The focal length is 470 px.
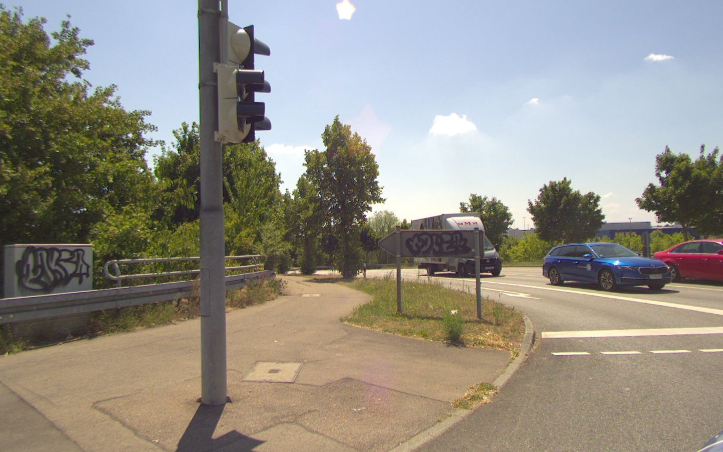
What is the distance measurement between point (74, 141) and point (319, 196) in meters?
15.9

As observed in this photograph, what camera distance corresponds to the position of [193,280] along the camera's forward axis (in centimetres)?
884

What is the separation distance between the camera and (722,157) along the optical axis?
3435 centimetres

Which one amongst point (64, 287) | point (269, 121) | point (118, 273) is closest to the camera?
point (269, 121)

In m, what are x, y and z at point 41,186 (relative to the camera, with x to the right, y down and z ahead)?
(-5.65, -0.67, 7.94)

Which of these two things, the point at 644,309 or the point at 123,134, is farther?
the point at 123,134

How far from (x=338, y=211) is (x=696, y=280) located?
15.8 meters

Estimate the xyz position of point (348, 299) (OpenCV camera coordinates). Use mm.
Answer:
(-343, 1715, 11429)

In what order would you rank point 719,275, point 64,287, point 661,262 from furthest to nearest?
point 719,275
point 661,262
point 64,287

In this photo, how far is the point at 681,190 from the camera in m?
33.8

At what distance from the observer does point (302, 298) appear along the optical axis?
38.4 feet

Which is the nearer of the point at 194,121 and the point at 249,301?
the point at 249,301

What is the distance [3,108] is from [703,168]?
39017 mm

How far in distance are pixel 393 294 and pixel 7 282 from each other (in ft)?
22.9

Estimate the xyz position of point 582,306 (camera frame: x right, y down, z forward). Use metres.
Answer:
(4.91, 1.72, 10.73)

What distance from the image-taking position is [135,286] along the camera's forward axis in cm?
755

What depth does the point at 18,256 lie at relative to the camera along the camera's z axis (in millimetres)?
6351

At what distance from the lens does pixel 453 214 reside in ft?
84.5

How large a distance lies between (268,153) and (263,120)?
20.1 m

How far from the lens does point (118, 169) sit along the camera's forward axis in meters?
9.43

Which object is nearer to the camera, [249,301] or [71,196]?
[71,196]

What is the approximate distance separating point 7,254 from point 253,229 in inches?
364

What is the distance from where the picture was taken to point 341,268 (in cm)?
2513
